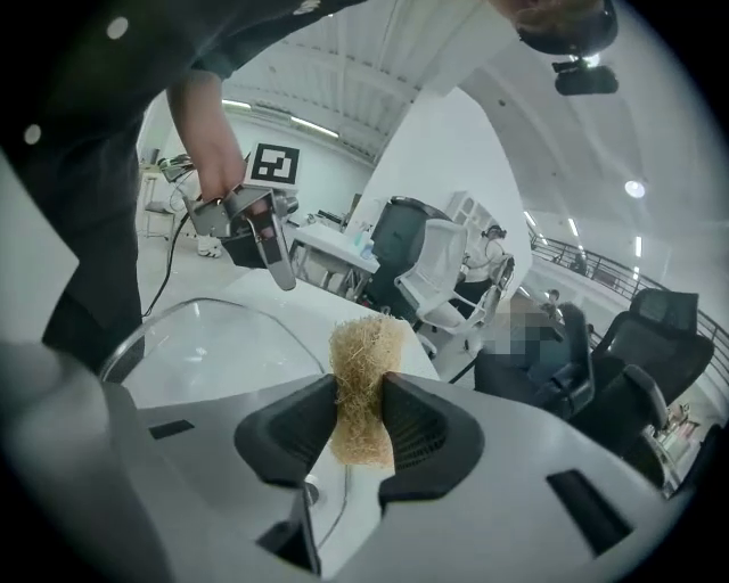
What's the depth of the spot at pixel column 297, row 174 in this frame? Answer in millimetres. ~181 millimetres
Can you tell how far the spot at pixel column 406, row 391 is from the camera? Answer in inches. ~3.1 inches
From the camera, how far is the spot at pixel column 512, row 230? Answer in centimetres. ~259.0 centimetres
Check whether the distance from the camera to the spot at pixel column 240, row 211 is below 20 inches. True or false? true
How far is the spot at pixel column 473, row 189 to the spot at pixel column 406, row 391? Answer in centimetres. ~328.1 centimetres
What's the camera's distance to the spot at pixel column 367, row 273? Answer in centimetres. ~95.1 centimetres
